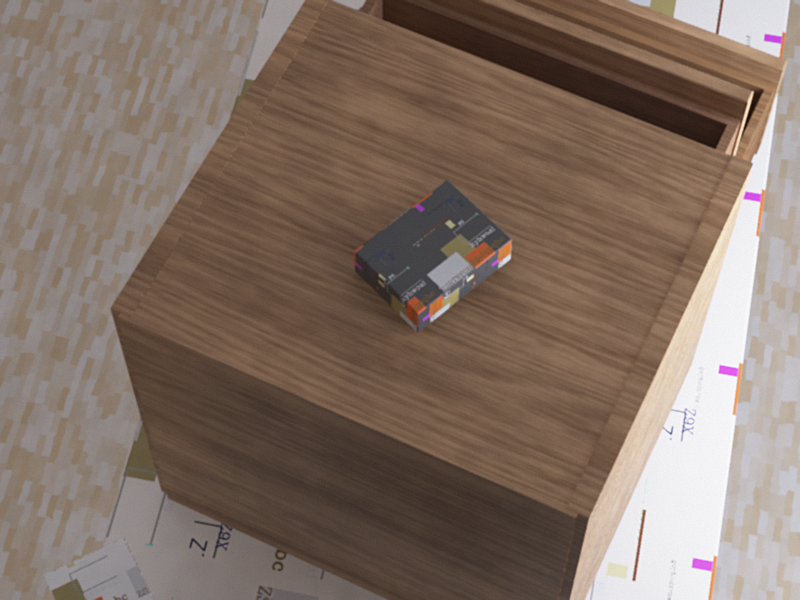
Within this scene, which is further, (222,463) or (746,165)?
(222,463)

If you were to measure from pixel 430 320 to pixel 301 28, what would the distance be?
28.0cm

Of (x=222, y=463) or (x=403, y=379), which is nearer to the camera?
(x=403, y=379)

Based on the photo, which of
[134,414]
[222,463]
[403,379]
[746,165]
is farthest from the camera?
[134,414]

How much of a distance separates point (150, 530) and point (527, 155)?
19.27 inches

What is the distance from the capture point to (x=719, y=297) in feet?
5.71

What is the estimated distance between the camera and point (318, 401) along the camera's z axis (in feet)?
4.32

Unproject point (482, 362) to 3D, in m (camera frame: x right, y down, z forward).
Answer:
(0.059, 0.044, 1.331)

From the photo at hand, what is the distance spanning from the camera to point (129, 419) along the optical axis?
2342 mm

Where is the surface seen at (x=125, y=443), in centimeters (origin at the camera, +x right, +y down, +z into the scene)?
(-34.1, 17.8, 232.6)

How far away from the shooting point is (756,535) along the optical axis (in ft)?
7.45

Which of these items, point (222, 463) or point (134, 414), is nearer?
point (222, 463)

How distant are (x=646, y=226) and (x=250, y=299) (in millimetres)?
297

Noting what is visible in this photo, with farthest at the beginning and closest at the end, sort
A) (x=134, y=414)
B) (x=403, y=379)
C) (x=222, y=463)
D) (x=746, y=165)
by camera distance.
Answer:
(x=134, y=414)
(x=222, y=463)
(x=746, y=165)
(x=403, y=379)

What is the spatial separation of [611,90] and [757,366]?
3.095ft

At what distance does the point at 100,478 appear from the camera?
2304 millimetres

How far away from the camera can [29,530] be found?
227.1 centimetres

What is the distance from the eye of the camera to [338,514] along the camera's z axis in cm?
148.1

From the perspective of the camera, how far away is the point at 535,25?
150.5 centimetres

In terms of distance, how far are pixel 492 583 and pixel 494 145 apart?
338 mm

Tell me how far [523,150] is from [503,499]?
27.7cm

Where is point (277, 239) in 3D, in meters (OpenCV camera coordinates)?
(-0.090, -0.045, 1.380)

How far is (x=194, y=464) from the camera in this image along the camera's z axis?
153.8 cm
